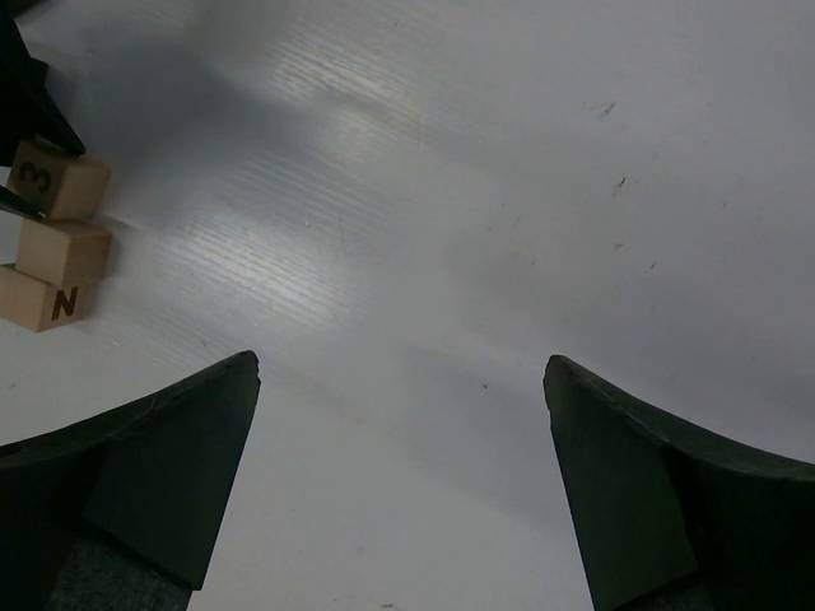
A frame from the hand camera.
Direction to move the gripper sideways, away from the orange-brown block seen at <38, 306>: right.
To line the plain cube seen at <64, 253> up with the gripper, the robot's other arm would have to move it in this image to the right.
